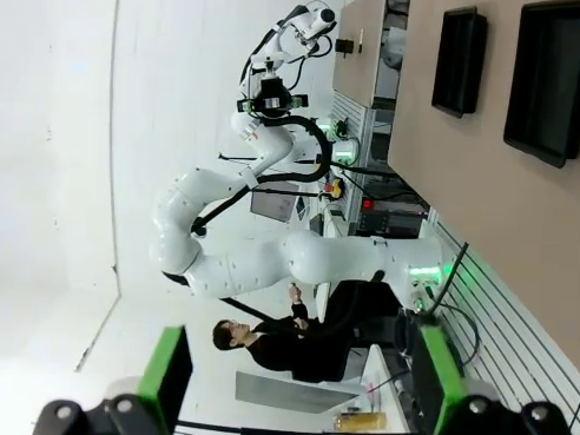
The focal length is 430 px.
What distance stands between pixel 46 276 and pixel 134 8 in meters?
2.619

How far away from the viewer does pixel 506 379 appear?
0.673 metres

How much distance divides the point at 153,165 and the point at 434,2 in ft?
9.826

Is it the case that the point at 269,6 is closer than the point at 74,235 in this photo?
Yes

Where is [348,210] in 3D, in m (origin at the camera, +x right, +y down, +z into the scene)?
(0.303, -0.037, 2.183)

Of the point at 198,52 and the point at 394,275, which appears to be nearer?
the point at 394,275

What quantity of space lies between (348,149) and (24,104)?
286.1cm

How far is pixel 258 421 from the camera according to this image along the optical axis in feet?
8.489

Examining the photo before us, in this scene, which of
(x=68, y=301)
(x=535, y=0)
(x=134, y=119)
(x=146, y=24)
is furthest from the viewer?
(x=68, y=301)

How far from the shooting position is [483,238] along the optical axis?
0.593 metres

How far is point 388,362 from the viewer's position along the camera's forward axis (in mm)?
1274

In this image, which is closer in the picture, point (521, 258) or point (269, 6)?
point (521, 258)

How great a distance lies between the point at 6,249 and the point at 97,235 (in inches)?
42.01

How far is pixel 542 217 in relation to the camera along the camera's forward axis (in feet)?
1.488

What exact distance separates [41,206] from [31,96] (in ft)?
3.316

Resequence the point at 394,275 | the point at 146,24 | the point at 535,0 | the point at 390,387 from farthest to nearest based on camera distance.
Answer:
1. the point at 146,24
2. the point at 390,387
3. the point at 394,275
4. the point at 535,0

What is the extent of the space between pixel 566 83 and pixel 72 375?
3273 mm

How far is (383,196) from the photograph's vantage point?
2329 millimetres

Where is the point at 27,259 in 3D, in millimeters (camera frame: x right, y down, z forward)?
(-2569, 415, 3571)

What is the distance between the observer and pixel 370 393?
51.15 inches

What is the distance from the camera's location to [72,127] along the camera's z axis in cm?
320.5

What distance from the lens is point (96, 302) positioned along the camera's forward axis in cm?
359.0

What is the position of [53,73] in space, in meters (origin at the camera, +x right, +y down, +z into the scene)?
(-1.988, -1.204, 3.019)
